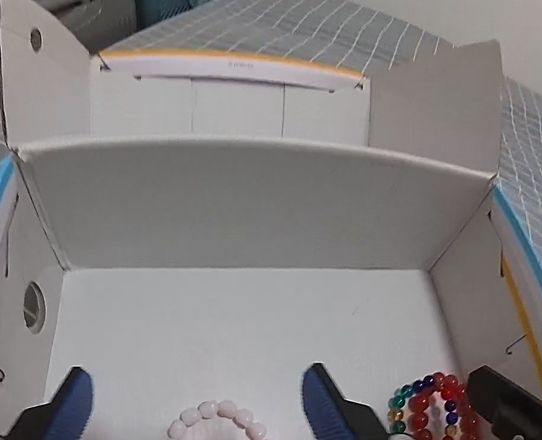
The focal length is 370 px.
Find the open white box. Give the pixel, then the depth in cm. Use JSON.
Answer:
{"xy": [229, 203], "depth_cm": 23.4}

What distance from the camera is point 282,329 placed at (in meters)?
0.260

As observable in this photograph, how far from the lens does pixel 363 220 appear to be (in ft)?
0.876

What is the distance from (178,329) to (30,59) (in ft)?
0.725

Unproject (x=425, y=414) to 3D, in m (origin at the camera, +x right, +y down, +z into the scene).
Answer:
(0.122, 0.134, 0.226)

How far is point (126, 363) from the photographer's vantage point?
0.712 feet

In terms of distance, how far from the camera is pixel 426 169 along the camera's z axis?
0.772 ft

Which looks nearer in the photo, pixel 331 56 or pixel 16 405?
pixel 16 405

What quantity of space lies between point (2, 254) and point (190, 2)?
3.214 ft

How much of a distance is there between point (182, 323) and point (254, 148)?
0.434 feet

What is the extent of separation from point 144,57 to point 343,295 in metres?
0.335

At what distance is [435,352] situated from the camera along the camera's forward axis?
0.274 metres

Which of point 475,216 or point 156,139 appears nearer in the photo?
point 156,139

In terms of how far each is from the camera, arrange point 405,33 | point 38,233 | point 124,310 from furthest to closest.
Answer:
point 405,33 → point 124,310 → point 38,233

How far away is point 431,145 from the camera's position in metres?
0.335

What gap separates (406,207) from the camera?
261mm

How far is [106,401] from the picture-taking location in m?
0.197

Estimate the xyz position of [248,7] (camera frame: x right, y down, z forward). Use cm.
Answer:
(-2.9, -59.7, 90.0)
